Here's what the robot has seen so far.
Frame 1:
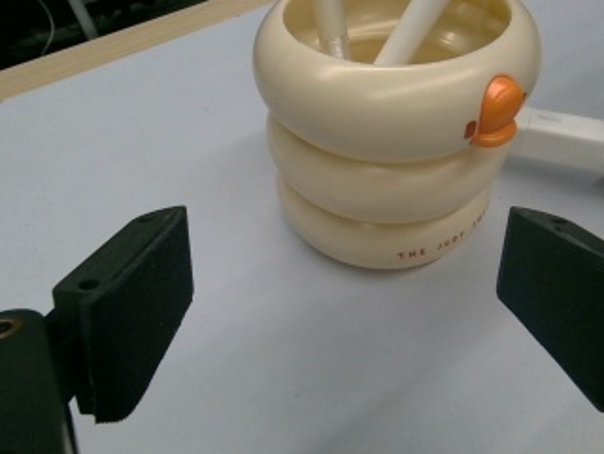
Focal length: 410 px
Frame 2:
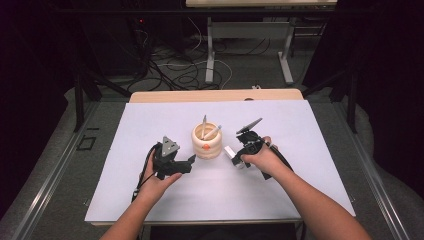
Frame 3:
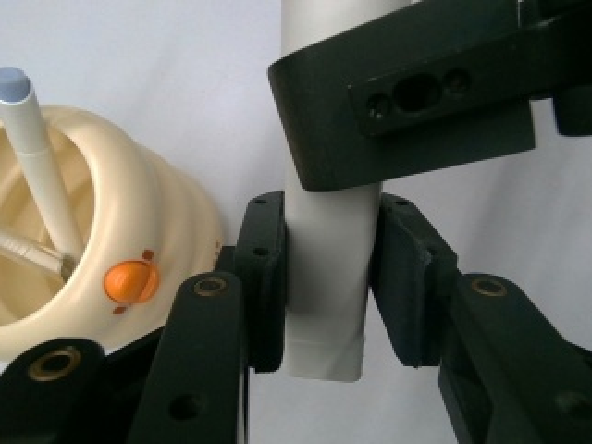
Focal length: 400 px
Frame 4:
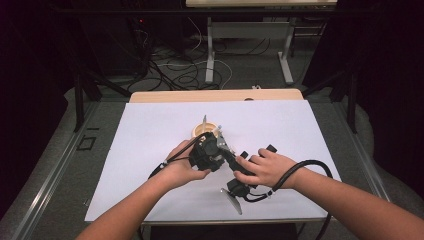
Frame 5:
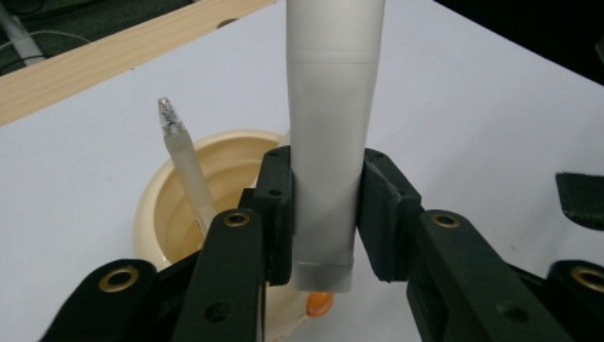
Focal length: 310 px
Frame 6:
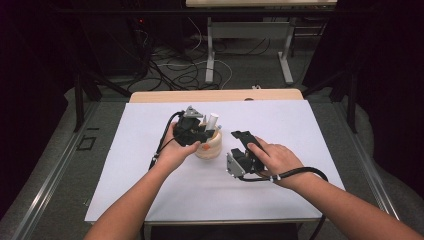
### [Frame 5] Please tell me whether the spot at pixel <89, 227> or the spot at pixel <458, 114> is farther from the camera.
The spot at pixel <458, 114>

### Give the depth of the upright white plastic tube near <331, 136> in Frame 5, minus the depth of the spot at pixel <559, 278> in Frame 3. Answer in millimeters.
-118 mm

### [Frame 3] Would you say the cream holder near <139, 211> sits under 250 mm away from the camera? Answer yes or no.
Yes

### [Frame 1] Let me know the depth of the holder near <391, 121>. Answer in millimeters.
120 mm

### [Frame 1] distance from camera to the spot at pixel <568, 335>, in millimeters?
81 mm

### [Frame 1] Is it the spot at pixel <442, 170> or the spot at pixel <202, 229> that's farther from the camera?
The spot at pixel <202, 229>

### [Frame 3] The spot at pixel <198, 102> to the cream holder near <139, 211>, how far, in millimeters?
130 mm

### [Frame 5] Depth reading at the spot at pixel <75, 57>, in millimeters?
347 mm

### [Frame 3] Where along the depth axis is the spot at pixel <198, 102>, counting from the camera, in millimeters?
256 mm

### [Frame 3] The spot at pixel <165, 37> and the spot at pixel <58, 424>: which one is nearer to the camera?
The spot at pixel <58, 424>

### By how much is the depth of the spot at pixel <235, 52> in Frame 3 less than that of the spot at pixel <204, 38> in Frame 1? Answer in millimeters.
83 mm

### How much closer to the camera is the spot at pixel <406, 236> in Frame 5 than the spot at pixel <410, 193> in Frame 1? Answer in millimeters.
67 mm

